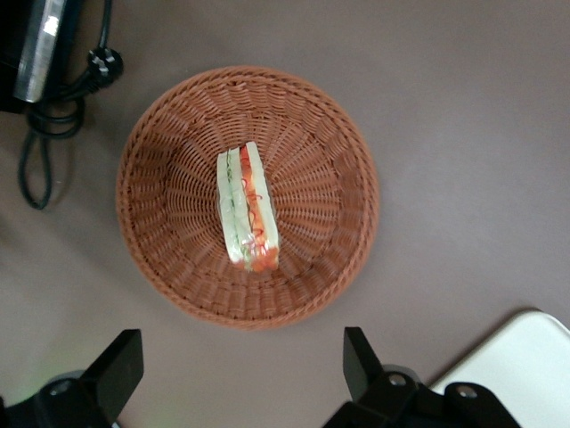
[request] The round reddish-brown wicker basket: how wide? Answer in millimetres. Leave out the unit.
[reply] 288
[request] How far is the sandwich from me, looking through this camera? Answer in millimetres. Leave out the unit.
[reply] 332
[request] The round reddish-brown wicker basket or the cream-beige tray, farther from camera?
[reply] cream-beige tray
